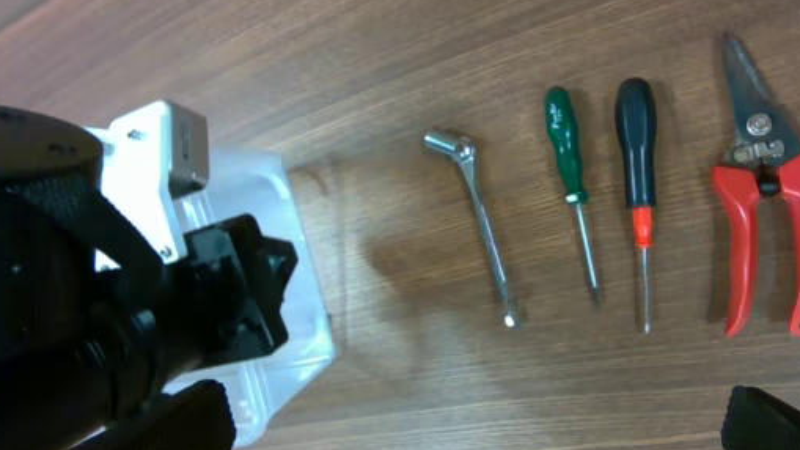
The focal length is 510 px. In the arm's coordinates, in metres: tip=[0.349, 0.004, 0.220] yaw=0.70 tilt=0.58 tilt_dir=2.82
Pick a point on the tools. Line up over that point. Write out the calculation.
Tools: at (635, 139)
Going straight down, the gripper lands at: (599, 299)
Gap right in the picture ~ 0.023 m
Gap up in the picture ~ 0.094 m
Picture right, in the arm's axes = (cos(yaw), sin(yaw)) = (cos(0.70), sin(0.70)) = (0.765, 0.644)
Picture up, in the arm's axes = (-sin(yaw), cos(yaw)) = (-0.644, 0.765)
Move = gap right * picture right + gap up * picture up = 0.023 * (0.765, 0.644) + 0.094 * (-0.644, 0.765) = (-0.043, 0.087) m
New position = tip + move = (0.349, 0.004) + (-0.043, 0.087) = (0.306, 0.091) m
Length of the move = sqrt((-0.043)**2 + 0.087**2) = 0.097 m
Lined up to begin with (within 0.02 m)? 0.097 >= 0.02, so no
